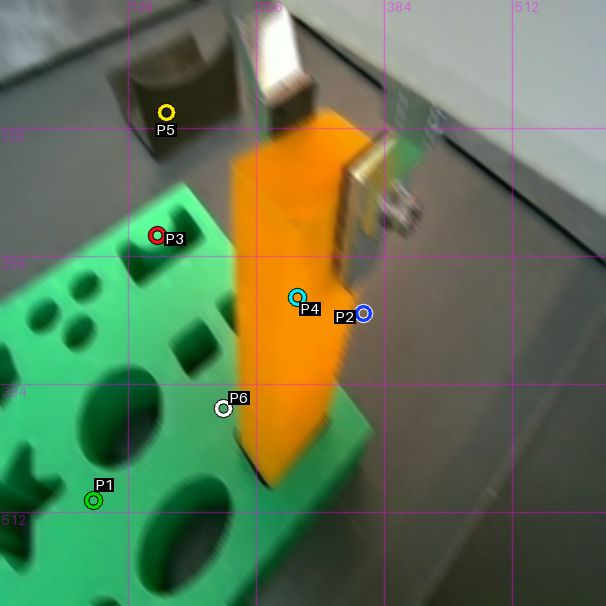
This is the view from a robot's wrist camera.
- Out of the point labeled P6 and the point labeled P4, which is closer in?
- the point labeled P4
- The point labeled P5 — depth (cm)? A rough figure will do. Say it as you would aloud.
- forty centimetres
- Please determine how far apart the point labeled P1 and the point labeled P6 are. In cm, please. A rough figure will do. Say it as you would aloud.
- eight centimetres
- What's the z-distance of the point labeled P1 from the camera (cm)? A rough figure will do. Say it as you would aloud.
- twenty-two centimetres
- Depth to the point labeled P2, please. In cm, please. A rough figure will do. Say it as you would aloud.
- thirty-four centimetres
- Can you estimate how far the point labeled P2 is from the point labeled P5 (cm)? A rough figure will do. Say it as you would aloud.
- twenty-seven centimetres
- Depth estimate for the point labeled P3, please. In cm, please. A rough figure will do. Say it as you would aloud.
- thirty-one centimetres
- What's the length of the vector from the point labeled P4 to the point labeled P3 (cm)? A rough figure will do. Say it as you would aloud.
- twenty-two centimetres
